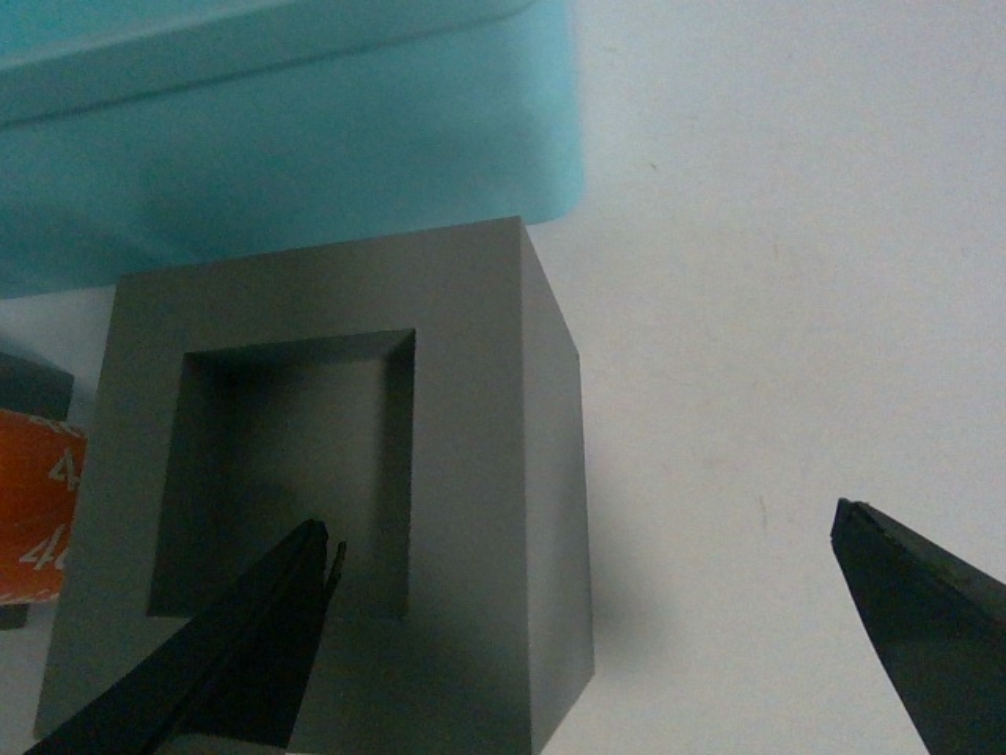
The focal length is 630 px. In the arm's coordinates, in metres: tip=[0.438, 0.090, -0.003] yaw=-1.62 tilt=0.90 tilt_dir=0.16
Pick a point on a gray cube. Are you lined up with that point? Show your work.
Gray cube: pixel (472, 315)
Where the gripper would land if it went straight down: (563, 532)
Offset right in the image ~ -0.013 m
Offset up in the image ~ 0.036 m
Image right, in the arm's axes = (cos(yaw), sin(yaw)) = (cos(-1.62), sin(-1.62)) = (-0.049, -0.999)
Image up, in the arm's axes = (-sin(yaw), cos(yaw)) = (0.999, -0.049)
Move = offset right * image right + offset up * image up = -0.013 * (-0.049, -0.999) + 0.036 * (0.999, -0.049) = (0.037, 0.011) m
New position = tip + move = (0.438, 0.090) + (0.037, 0.011) = (0.475, 0.101) m
Distance to move = sqrt(0.037**2 + 0.011**2) = 0.039 m
Lined up (within 0.02 m)? 0.039 >= 0.02, so no
